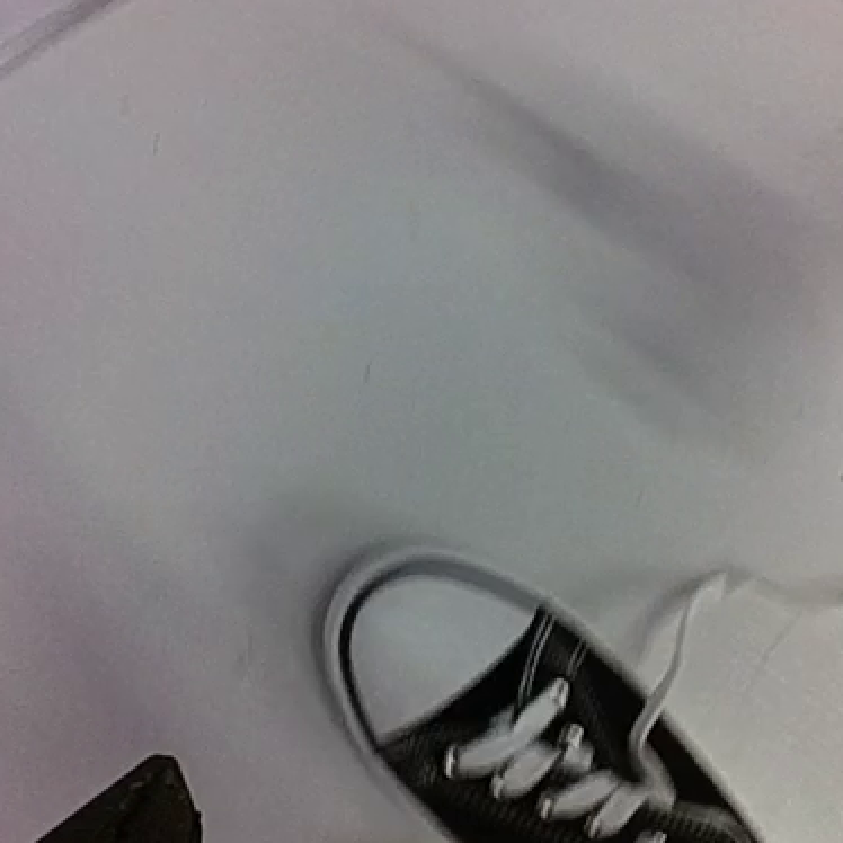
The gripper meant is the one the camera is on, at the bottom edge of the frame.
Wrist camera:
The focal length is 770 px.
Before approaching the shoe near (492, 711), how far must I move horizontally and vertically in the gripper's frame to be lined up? 1.3 centimeters to the left, 10.0 centimeters down
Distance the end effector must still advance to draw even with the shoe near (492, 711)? approx. 10.9 centimeters
